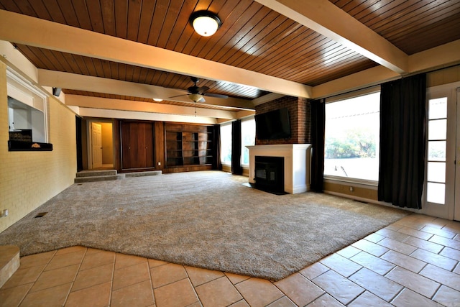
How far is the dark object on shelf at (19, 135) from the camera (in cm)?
324.2
